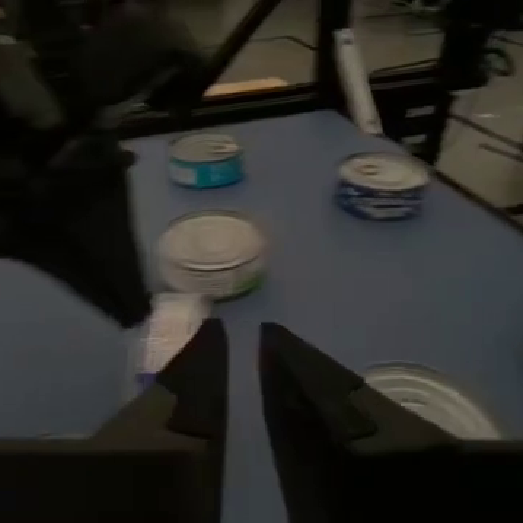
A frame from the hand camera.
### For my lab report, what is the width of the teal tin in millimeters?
Close to 78 mm.

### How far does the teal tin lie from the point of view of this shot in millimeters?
The camera is 496 mm from the teal tin.

